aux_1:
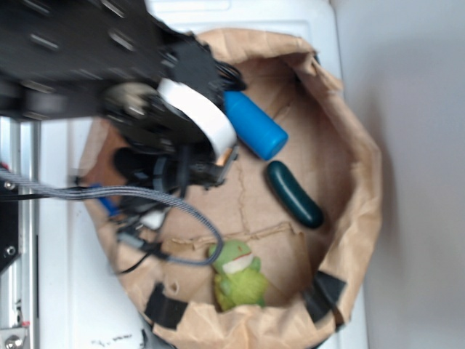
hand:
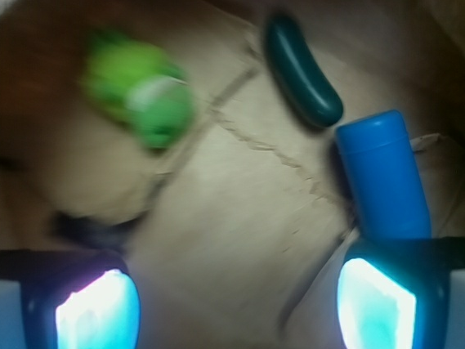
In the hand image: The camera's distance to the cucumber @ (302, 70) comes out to 14.9 centimetres.
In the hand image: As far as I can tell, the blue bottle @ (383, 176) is 12.8 centimetres from the camera.
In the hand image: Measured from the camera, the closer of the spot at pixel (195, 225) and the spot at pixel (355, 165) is the spot at pixel (355, 165).
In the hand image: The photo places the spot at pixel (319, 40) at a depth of 16.6 centimetres.
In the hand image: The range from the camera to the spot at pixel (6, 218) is 15.4 centimetres.
